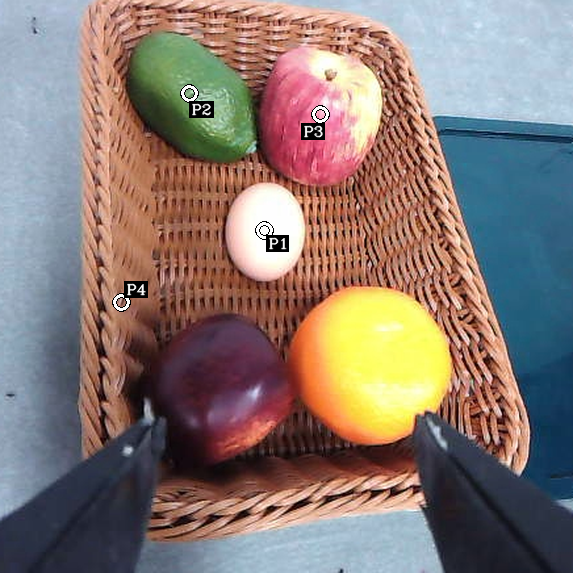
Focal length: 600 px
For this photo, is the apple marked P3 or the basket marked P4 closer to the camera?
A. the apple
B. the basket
B.
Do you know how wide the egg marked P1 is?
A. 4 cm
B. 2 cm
A.
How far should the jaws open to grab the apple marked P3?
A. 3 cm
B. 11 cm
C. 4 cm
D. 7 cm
D.
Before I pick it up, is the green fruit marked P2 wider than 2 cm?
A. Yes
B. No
A.
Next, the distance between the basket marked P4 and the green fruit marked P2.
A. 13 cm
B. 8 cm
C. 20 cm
A.
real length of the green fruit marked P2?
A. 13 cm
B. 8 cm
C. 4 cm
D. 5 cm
B.
